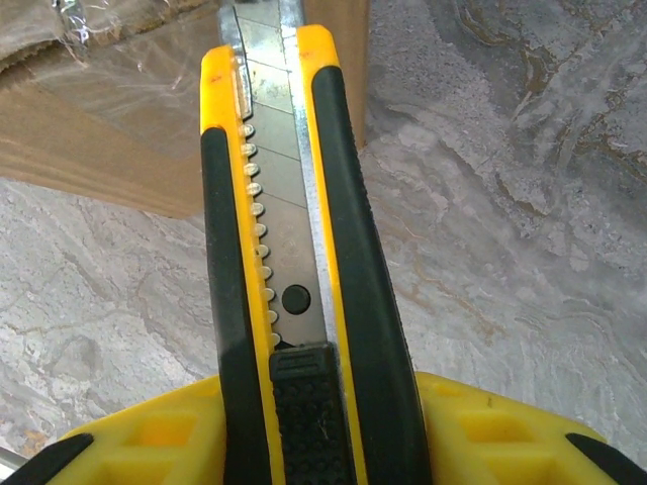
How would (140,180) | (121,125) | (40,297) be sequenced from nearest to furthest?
(121,125)
(140,180)
(40,297)

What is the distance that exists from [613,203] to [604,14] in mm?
120

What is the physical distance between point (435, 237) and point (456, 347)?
69 mm

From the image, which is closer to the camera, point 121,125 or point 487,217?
point 121,125

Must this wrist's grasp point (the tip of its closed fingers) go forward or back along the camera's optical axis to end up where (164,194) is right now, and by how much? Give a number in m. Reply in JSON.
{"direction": "forward", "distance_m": 0.106}

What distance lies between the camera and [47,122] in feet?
0.376

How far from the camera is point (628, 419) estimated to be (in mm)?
234

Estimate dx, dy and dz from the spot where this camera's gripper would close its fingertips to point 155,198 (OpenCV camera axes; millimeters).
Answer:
(-87, -58, 106)

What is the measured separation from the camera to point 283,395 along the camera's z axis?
0.220 feet

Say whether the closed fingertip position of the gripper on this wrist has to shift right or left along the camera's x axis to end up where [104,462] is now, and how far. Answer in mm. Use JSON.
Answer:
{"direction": "left", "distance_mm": 34}

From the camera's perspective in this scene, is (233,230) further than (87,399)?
No

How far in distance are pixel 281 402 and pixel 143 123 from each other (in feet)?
0.351

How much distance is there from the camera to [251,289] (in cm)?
7.1

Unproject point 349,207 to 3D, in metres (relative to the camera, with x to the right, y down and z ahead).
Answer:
(0.004, -0.006, 0.069)

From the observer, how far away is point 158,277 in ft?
0.841

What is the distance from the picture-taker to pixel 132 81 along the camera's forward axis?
108mm

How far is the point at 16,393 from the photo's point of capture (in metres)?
0.258

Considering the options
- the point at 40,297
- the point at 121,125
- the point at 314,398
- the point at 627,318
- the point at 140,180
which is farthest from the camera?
the point at 40,297

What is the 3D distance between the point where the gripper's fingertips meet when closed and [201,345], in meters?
0.180

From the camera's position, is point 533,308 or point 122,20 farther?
point 533,308

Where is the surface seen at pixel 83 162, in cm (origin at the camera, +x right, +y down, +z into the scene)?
(-8.8, -2.9, 14.3)

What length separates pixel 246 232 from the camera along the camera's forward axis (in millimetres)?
73

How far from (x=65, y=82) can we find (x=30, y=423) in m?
0.256

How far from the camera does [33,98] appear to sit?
103 mm

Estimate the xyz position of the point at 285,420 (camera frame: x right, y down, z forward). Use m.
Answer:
(-0.007, 0.030, 0.067)

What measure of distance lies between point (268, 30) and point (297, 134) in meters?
0.023

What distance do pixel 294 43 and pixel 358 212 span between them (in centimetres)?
3.7
